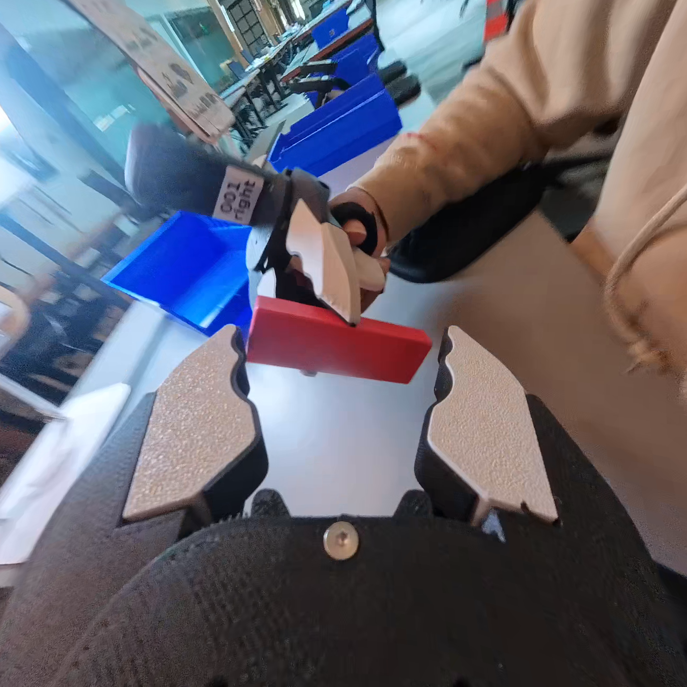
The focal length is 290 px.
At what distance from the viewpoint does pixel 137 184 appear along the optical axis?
0.561ft

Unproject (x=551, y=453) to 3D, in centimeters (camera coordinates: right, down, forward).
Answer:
(5.0, 2.6, 6.9)

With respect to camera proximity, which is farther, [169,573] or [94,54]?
[94,54]

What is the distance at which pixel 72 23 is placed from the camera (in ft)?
13.150

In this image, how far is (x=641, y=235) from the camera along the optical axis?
6.56 inches

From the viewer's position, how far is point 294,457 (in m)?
0.251

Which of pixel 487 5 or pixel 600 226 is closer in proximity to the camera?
pixel 600 226

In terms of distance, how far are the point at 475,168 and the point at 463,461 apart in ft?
1.032

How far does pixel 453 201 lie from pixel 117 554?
1.176ft

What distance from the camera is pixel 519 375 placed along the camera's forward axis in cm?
21.1

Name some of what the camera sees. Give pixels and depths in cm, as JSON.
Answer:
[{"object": "block", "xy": [336, 347], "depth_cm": 13.9}]

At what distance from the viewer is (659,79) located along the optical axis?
160 millimetres

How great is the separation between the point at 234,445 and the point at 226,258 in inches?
23.21

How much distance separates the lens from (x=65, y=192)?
14.060 ft

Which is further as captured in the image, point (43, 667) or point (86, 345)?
point (86, 345)

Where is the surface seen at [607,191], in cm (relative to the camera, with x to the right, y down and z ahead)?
(18.3, -10.6, 20.0)

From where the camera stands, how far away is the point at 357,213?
193 mm

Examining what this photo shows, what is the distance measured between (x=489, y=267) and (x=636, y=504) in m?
0.206
